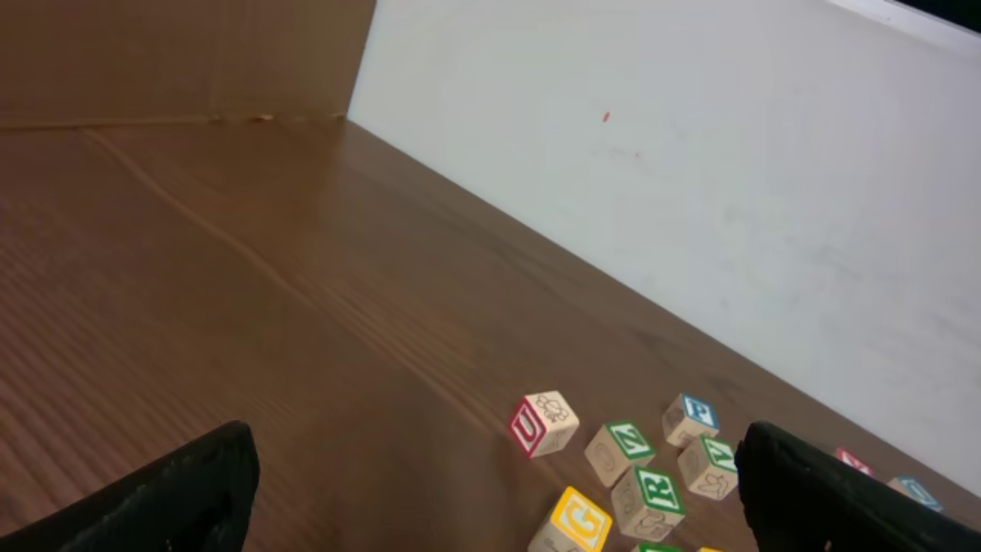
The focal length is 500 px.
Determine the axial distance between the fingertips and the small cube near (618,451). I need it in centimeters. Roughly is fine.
17 cm
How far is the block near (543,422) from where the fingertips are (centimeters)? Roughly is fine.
23 cm
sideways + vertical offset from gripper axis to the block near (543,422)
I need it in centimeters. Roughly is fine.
Right: 3 cm and down: 15 cm
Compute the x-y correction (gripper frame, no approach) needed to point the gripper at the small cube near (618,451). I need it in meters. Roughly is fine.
Right: 0.08 m and down: 0.18 m
